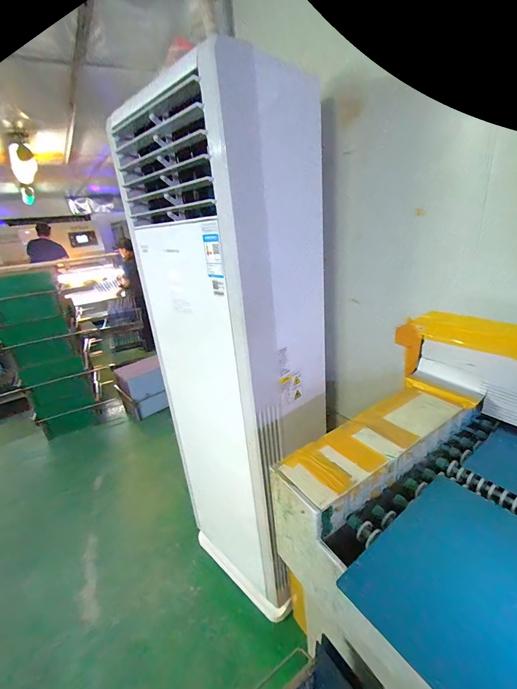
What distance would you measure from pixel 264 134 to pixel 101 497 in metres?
2.23

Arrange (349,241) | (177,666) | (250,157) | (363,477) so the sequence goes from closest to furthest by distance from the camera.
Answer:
(363,477)
(250,157)
(349,241)
(177,666)

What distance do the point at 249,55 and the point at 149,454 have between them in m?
2.24

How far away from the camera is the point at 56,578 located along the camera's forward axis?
5.107 ft

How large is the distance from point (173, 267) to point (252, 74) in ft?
1.80

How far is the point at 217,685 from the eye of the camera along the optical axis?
3.898 feet

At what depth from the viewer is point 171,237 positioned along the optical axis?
959 millimetres

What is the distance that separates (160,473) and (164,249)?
5.484ft

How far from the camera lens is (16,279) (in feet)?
7.44

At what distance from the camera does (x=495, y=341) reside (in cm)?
83.7

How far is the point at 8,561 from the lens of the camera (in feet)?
5.66

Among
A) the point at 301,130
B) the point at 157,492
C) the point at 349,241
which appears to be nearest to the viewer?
the point at 301,130

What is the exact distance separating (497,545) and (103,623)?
4.988 feet

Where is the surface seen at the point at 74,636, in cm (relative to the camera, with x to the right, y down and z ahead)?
(-74.9, 118.8, 127.1)

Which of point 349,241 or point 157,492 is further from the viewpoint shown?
point 157,492

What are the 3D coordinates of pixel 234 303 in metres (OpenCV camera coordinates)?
(-0.064, -0.109, 0.831)

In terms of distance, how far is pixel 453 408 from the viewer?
0.79 meters

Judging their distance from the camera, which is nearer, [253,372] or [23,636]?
[253,372]

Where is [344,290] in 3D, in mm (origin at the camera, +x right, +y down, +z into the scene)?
(302, -188, 1099)

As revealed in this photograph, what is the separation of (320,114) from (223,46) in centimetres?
32.0

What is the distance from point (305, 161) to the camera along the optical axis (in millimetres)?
845

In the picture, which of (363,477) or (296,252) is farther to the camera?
(296,252)

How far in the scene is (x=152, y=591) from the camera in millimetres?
1381
